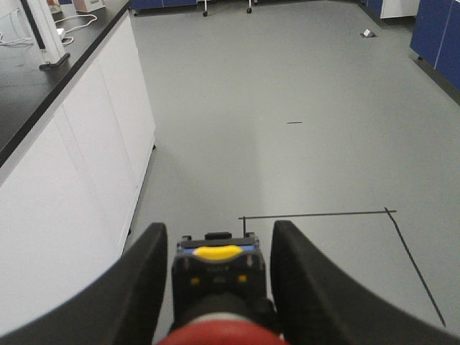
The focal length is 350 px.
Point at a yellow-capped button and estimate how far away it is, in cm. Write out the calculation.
Pixel: (226, 251)
Endpoints: (194, 254), (241, 251)
Apparent size = sqrt((241 - 194)^2 + (254 - 251)^2) = 47 px
True size ≈ 1.5 cm
Distance = focal length * true size / apparent size = 350 * 1.5 / 47 = 11.2 cm
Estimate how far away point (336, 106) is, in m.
2.183
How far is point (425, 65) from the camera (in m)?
2.469
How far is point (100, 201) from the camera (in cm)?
118.7
